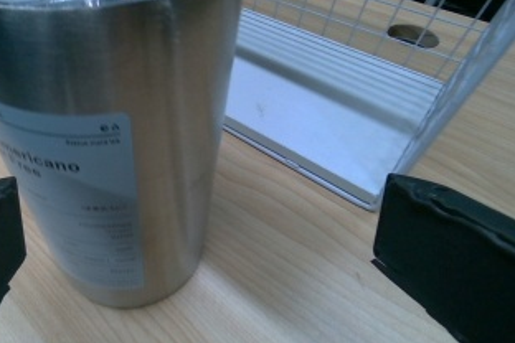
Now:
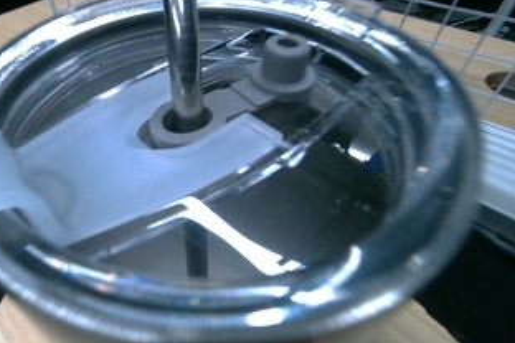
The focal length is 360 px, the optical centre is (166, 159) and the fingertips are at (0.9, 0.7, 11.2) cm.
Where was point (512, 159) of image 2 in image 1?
[386, 82]
